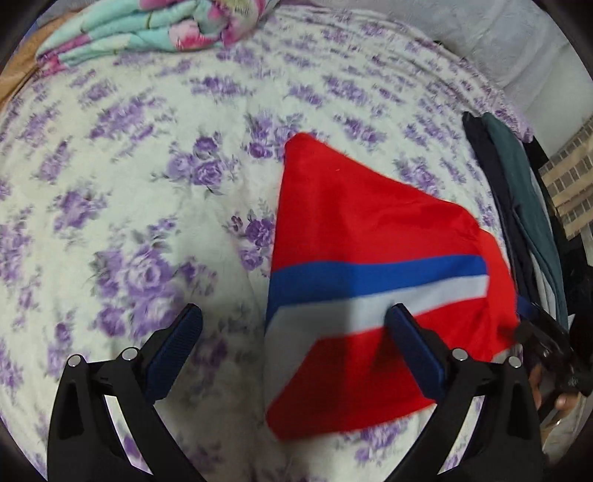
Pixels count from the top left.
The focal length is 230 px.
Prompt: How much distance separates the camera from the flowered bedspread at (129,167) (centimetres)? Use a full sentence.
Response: The distance from the camera to the flowered bedspread at (129,167) is 12.4 cm.

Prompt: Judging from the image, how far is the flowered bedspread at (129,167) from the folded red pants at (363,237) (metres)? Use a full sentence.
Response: The estimated distance from the folded red pants at (363,237) to the flowered bedspread at (129,167) is 0.166 m.

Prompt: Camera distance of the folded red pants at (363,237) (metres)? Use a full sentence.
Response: From the lens, the folded red pants at (363,237) is about 0.131 m away.

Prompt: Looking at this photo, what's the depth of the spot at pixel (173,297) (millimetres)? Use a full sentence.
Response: In this image, the depth of the spot at pixel (173,297) is roughly 106 mm.

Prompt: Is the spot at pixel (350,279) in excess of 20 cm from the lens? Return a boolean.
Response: False

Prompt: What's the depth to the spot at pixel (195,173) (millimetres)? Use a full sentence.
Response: From the lens, the spot at pixel (195,173) is about 137 mm away.

